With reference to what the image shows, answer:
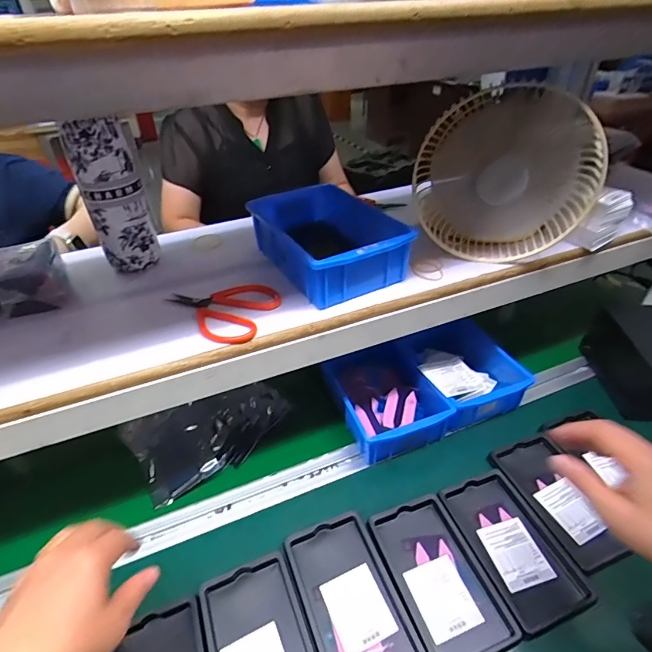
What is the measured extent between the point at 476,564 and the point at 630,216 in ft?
1.628

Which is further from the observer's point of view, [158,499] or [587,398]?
[587,398]

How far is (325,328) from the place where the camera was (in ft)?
1.500

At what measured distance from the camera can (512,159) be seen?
0.461 meters

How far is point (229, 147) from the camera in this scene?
1004 millimetres

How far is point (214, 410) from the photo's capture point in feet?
1.989

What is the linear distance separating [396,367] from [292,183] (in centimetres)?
63.9

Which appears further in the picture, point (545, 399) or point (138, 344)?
point (545, 399)

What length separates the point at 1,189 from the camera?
0.882m

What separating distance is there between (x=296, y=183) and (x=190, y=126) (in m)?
0.280

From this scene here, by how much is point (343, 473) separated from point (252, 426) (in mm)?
140

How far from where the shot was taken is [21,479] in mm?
759

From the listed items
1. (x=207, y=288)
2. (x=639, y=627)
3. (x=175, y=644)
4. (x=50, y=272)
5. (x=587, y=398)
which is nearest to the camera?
(x=639, y=627)

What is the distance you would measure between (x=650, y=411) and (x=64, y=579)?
836 millimetres

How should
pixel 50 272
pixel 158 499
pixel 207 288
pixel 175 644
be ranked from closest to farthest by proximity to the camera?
pixel 175 644 → pixel 50 272 → pixel 158 499 → pixel 207 288

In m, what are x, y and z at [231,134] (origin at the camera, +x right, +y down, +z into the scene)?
(-0.222, -0.451, 0.998)

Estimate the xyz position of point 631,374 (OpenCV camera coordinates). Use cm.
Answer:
(49.0, 7.9, 67.9)

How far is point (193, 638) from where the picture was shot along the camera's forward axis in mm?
407

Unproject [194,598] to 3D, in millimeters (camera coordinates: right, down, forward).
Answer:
(-134, 278, 432)

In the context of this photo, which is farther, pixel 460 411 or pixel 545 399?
pixel 545 399

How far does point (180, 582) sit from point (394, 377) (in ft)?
1.274

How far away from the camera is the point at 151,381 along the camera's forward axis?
1.335 feet

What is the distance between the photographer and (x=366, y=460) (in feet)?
1.871
